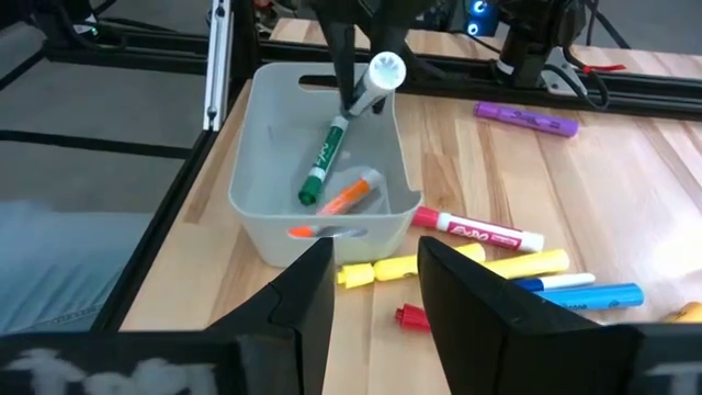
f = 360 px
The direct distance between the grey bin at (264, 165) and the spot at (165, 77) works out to 187.4 centimeters.
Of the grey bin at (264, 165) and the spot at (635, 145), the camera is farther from the spot at (635, 145).
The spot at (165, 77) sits 189.3 centimeters from the camera.
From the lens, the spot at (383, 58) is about 21.3 centimeters away.
